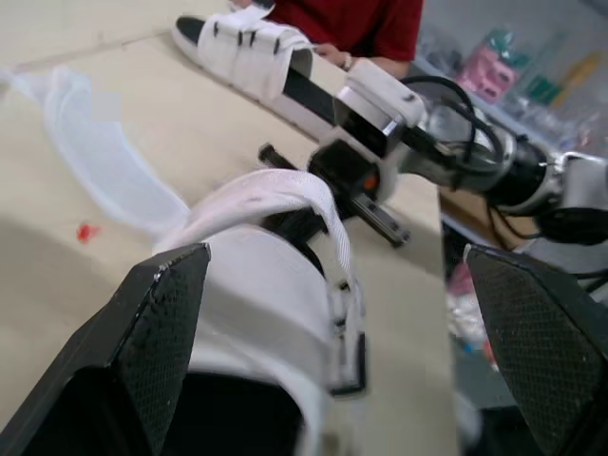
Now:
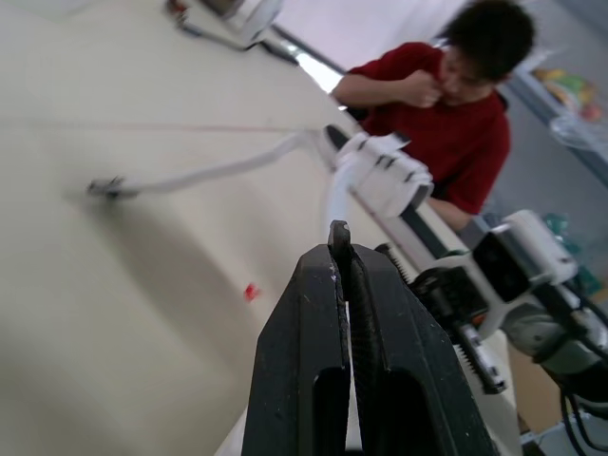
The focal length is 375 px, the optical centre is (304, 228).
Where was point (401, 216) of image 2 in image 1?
[285, 93]
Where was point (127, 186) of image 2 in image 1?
out of view
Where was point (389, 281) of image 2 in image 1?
on the gripper
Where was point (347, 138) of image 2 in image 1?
[205, 26]
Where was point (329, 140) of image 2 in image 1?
[183, 35]
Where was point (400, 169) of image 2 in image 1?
[265, 41]
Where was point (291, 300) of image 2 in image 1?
on the gripper
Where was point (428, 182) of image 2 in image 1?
[305, 45]
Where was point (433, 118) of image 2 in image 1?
out of view
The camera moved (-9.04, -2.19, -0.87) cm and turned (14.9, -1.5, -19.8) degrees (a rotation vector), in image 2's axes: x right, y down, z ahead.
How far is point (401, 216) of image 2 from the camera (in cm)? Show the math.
Same point in image 1: (285, 93)
Lens distortion: small
With the camera's turn undone = (285, 93) rotated by (-14.9, 1.5, 19.8) degrees = (324, 197)
Shift in x = 324 - 401 = -77 px
Pixels from centre = 324 - 304 = 20 px
Depth = (focal length × move right - pixels from centre × move ahead) / shift = (375 × (-9.04) - 20 × (-0.87)) / (-77) = (-3390 - (-17.4)) / (-77) = -3372.6 / (-77) = 43.8 cm
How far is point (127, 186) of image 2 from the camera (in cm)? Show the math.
Same point in image 1: out of view, so can't triangulate
Depth ≈ 20.2 cm
